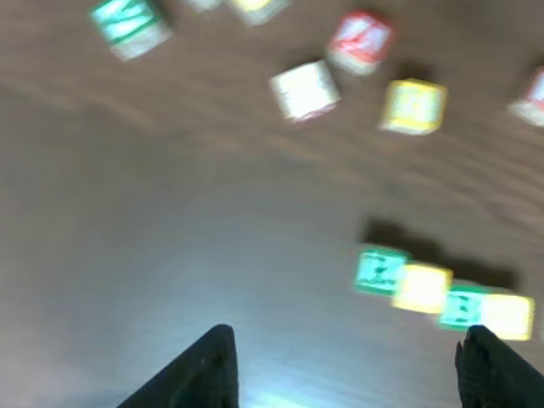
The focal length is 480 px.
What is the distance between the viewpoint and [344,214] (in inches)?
13.62

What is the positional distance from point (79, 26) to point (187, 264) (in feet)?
0.622

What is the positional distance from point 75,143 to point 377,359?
26.9cm

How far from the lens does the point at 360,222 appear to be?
13.58 inches

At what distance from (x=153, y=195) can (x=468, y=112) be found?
24.0 cm

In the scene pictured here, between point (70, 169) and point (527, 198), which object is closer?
point (527, 198)

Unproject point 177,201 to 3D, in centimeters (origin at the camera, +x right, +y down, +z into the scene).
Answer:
(-6.7, -0.2, 35.7)

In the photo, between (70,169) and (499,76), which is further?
(70,169)

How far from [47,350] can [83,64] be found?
0.206 metres

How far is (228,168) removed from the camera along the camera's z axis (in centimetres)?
35.3

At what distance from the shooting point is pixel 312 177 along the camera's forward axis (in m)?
0.348

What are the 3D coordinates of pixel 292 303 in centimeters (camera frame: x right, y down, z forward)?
(1.6, 7.3, 35.0)

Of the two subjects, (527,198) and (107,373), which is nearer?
(527,198)

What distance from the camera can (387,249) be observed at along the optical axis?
321 mm

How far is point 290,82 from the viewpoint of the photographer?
0.319 m

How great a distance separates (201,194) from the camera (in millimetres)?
355

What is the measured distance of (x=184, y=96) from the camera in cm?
35.6

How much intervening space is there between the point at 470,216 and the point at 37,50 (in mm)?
339

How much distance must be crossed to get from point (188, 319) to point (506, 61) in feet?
0.999

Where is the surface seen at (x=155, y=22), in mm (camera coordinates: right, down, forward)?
(-78, -124, 333)

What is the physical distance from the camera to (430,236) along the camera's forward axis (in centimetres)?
34.0
